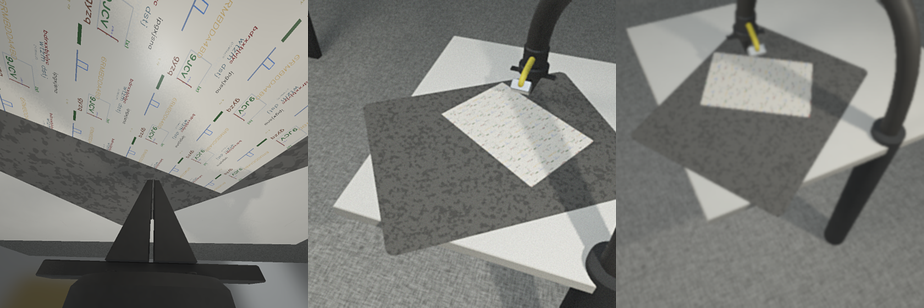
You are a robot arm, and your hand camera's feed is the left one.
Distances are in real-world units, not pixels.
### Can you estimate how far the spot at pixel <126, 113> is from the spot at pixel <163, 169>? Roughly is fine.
68 millimeters

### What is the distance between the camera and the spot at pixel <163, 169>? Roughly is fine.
124 millimeters

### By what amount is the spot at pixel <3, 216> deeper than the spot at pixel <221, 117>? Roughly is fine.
129 millimeters

